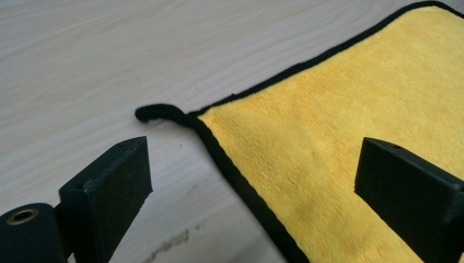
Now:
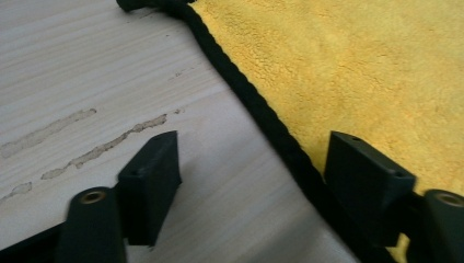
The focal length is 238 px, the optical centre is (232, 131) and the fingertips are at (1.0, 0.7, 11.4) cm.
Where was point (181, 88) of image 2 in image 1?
[198, 201]
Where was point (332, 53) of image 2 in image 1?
[322, 161]
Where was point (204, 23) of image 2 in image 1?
[214, 136]
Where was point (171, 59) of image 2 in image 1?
[187, 171]
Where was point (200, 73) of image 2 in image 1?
[214, 185]
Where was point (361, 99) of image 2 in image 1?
[353, 206]
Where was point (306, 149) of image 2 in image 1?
[313, 261]
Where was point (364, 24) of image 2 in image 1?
[345, 130]
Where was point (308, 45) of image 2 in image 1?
[303, 154]
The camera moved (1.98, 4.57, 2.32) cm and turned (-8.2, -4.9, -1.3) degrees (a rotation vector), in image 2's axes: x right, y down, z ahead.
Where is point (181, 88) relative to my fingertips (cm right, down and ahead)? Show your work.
Same point in image 1: (198, 201)
Lens distortion: small
Corrected for the turn = (198, 201) rotated by (8.2, 4.9, 1.3) degrees = (218, 164)
Shift in y = 164 - 88 = 76 px
Pixels from centre = 164 - 131 = 33 px
Depth = (focal length × move down - pixels from centre × move ahead) / shift = (238 × 4.57 - 33 × 2.32) / 76 = (1087.66 - 76.56) / 76 = 1011.1 / 76 = 13.3 cm
Right of the camera = (x - centre x) × depth / focal length = (181 - 232) × 13.3 / 238 = -2.9 cm
Down from the camera = (y - centre y) × depth / focal length = (88 - 131) × 13.3 / 238 = -2.4 cm
From the fingertips = (right, down, depth) - fingertips = (-2.9, -2.4, 13.3) - (1.0, 0.7, 11.4) = (-3.9, -3.1, 1.9) cm
Between the fingers? no
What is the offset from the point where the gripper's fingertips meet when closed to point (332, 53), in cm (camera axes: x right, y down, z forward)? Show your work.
Same point in image 1: (322, 161)
Lens distortion: small
Corrected for the turn = (322, 161) rotated by (8.2, 4.9, 1.3) degrees = (345, 130)
Shift in y = 130 - 53 = 77 px
Pixels from centre = 130 - 131 = -1 px
Depth = (focal length × move down - pixels from centre × move ahead) / shift = (238 × 4.57 - (-1) × 2.32) / 77 = (1087.66 - (-2.32)) / 77 = 1089.98 / 77 = 14.2 cm
Right of the camera = (x - centre x) × depth / focal length = (332 - 232) × 14.2 / 238 = 6.0 cm
Down from the camera = (y - centre y) × depth / focal length = (53 - 131) × 14.2 / 238 = -4.7 cm
From the fingertips = (right, down, depth) - fingertips = (6.0, -4.7, 14.2) - (1.0, 0.7, 11.4) = (5.0, -5.4, 2.8) cm
Between the fingers? no
